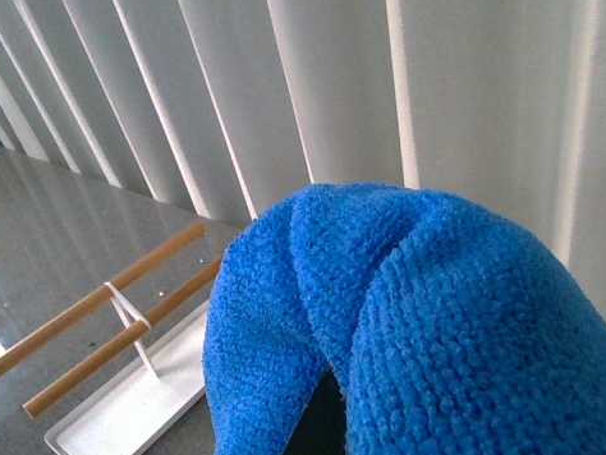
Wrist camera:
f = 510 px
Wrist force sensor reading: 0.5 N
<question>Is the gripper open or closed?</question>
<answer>I can't tell, because the gripper's fingers can't be seen clearly in this photo.</answer>
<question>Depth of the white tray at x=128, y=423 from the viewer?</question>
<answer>52.0 cm or so.</answer>
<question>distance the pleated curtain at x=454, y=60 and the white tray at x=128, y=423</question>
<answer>Approximately 47.1 cm.</answer>
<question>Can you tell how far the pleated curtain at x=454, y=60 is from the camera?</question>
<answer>Estimated at 43.5 cm.</answer>
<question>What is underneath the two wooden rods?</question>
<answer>A flat white base, like a tray</answer>
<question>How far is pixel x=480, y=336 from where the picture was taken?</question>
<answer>Looks like 6.8 cm.</answer>
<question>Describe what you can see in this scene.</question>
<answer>A fuzzy bright blue item fills much of the foreground on the right. To its left is a rack with two wooden rods and a flat white base, standing on a grey surface. Behind everything is a pale grey backdrop with vertical folds or ridges.</answer>
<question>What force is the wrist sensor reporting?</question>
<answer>The wrist force sensor is reporting 0.5 N.</answer>
